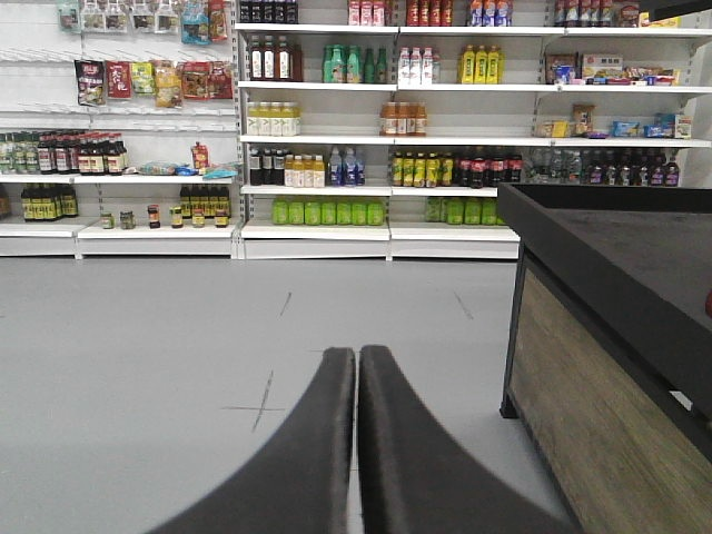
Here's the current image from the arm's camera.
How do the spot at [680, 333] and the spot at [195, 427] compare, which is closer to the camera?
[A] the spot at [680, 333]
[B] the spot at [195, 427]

A

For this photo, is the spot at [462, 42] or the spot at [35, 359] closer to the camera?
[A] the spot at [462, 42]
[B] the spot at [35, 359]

B

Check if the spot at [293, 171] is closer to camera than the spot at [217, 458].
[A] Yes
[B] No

B

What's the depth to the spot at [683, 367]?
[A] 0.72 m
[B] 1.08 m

A

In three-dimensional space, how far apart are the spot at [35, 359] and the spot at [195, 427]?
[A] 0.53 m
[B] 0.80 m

B

